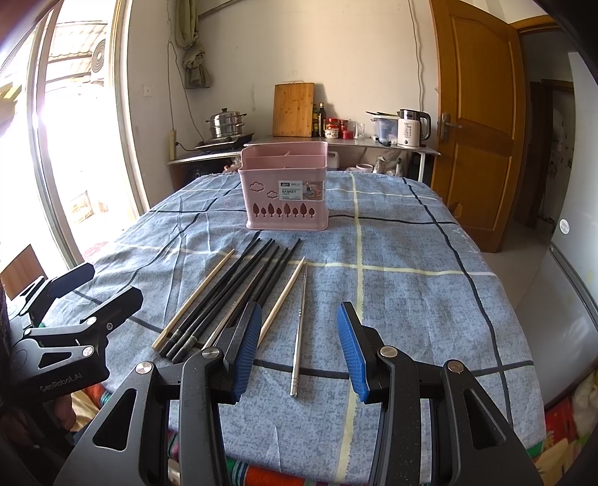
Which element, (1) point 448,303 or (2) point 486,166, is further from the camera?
(2) point 486,166

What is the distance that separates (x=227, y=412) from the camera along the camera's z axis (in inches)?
5.97

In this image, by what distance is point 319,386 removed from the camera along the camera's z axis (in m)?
0.173

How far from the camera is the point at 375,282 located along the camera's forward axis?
277 millimetres

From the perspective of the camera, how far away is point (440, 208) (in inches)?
17.43

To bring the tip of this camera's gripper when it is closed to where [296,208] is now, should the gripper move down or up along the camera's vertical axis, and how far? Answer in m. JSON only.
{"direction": "up", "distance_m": 0.110}

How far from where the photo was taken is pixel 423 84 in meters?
1.196

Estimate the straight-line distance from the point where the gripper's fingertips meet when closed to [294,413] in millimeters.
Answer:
97

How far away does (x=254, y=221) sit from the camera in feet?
1.352

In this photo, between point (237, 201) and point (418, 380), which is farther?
point (237, 201)

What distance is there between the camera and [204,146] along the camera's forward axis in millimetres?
1365

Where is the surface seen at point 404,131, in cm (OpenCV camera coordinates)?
(62.1, -69.7, 110.5)

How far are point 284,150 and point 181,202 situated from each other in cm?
33.2

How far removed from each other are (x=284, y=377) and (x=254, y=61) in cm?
202.8

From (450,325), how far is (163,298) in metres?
0.357

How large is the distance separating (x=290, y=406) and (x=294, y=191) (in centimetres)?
30.7

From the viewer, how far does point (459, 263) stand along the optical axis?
0.943ft

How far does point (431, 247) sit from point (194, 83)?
81.61 inches

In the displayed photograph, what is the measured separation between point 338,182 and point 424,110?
4.658 feet

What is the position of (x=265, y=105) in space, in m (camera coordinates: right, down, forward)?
(-0.255, -1.159, 1.564)

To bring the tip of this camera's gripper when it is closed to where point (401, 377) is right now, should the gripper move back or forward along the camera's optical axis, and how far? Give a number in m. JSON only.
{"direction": "back", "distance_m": 0.068}

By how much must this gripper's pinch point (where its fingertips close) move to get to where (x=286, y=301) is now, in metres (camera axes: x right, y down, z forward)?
(-0.014, 0.022, 0.133)

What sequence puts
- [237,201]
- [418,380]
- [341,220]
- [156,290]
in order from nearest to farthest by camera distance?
[418,380] < [156,290] < [341,220] < [237,201]

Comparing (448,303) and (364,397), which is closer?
(364,397)

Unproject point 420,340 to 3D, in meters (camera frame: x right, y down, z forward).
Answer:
(0.125, 0.090, 0.198)

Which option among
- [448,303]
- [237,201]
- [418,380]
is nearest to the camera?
[418,380]

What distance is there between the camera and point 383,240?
34.5 cm
